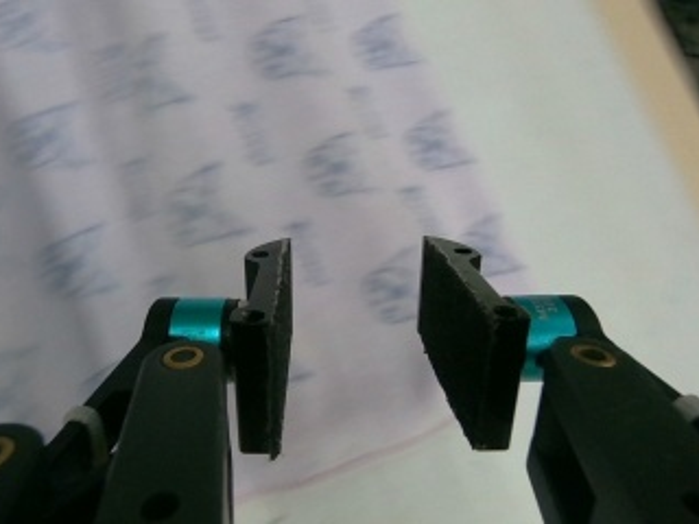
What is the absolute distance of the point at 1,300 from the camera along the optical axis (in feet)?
0.52

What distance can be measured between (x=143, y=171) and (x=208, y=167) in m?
0.03

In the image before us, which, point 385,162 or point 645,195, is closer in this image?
point 385,162

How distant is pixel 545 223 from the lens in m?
0.25

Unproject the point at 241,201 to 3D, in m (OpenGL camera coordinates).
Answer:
(-0.046, 0.025, -0.197)

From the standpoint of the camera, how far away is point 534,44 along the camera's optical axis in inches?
10.75

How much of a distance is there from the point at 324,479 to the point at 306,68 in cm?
17.9

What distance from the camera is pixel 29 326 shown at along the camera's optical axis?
15.9cm

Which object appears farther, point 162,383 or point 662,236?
point 662,236

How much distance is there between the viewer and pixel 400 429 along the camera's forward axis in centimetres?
20.0

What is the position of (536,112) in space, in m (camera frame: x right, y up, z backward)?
(0.099, 0.080, -0.263)

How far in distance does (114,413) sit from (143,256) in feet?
0.40

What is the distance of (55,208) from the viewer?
16.8 cm

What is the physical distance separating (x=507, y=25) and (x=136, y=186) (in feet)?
0.71

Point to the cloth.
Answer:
(119, 197)

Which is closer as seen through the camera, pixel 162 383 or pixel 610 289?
pixel 162 383

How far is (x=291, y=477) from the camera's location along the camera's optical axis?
181 millimetres

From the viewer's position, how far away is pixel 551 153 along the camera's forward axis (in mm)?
260
